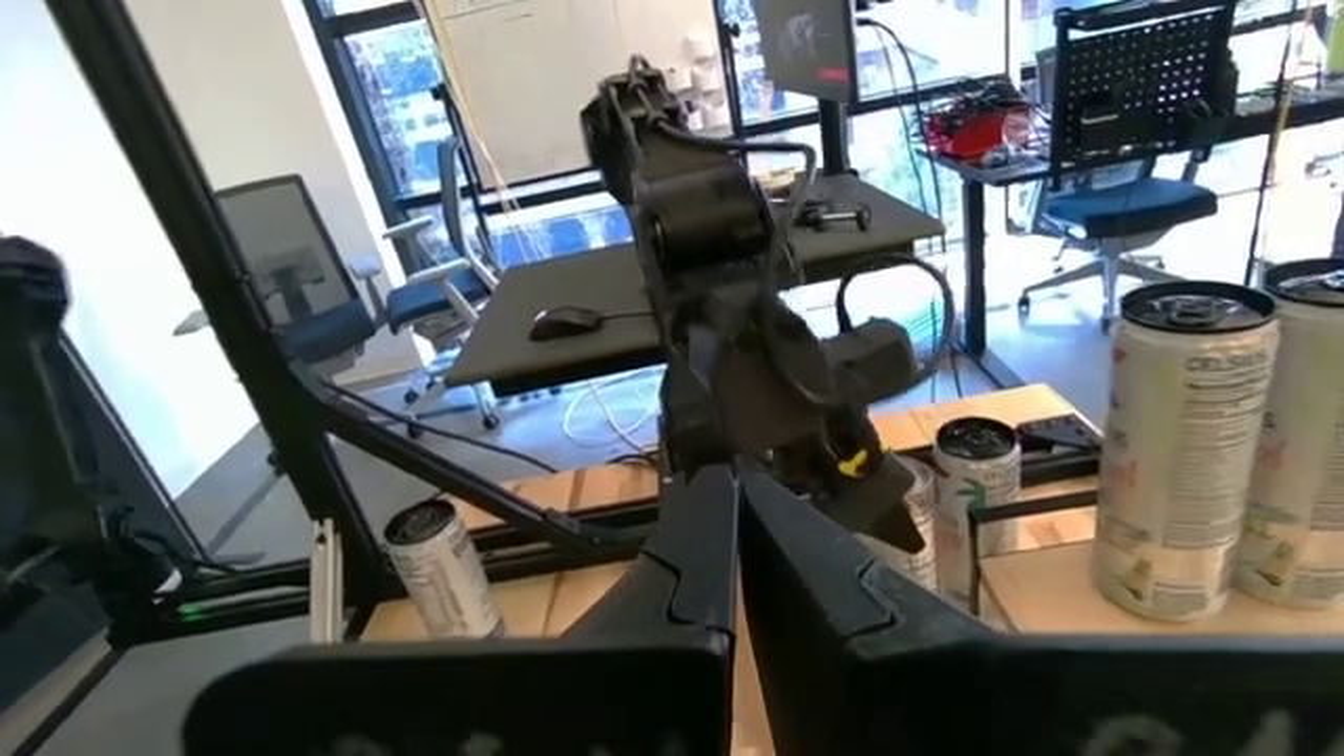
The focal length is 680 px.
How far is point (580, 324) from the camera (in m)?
1.094
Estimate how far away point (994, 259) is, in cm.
317.1
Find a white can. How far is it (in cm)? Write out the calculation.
Pixel: (431, 549)
Endpoints: (411, 593), (480, 559)
Size in the image = sqrt((480 - 411)^2 + (593 - 559)^2) = 77 px
True size: about 5.6 cm
Distance from the camera = focal length * true size / size in the image = 680 * 5.6 / 77 = 49.5 cm
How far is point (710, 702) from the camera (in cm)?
3.5
